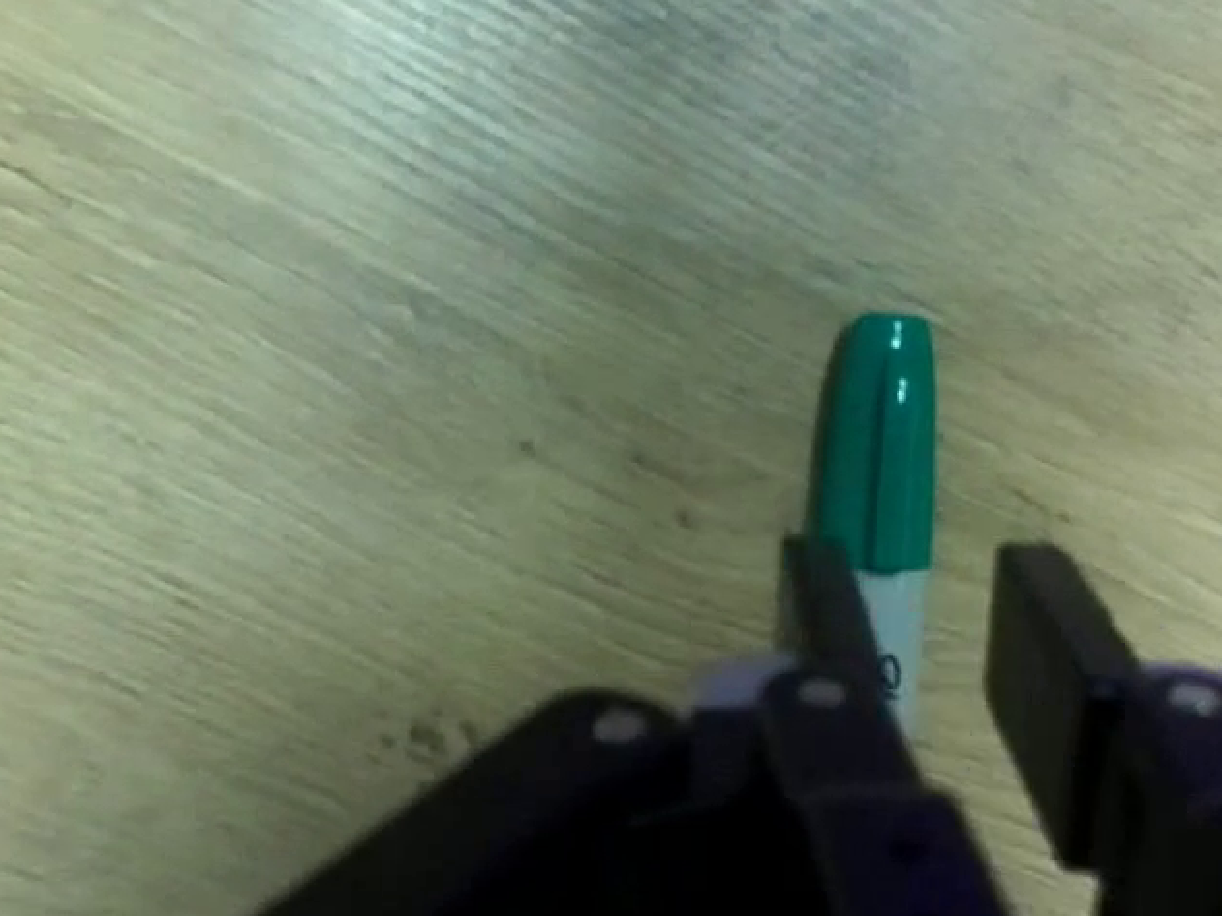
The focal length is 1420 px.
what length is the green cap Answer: Estimated 2.0 inches.
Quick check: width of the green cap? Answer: Around 0.9 inches across.
